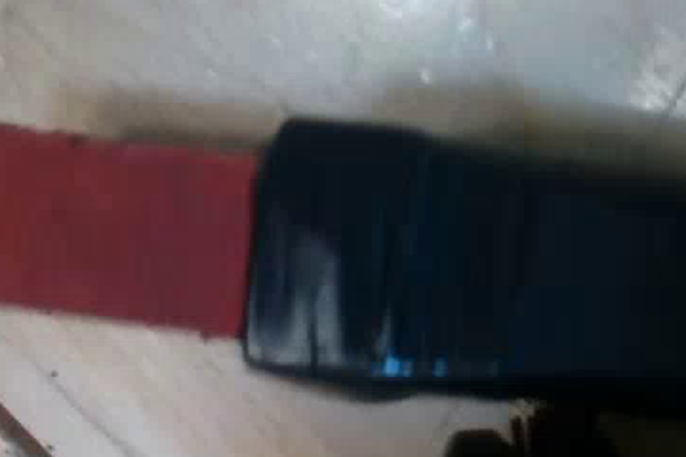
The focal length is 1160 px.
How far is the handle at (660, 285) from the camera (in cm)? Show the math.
Physical span: about 2.1 cm
Edge pixels: (649, 412), (670, 173)
Span in pixels = sqrt((670 - 649)^2 + (412 - 173)^2) = 240 px
Distance = focal length * physical span / span in pixels = 1160 * 2.1 / 240 = 10.2 cm
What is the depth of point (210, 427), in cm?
14.9
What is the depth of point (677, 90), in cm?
11.5
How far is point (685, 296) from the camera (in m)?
0.10
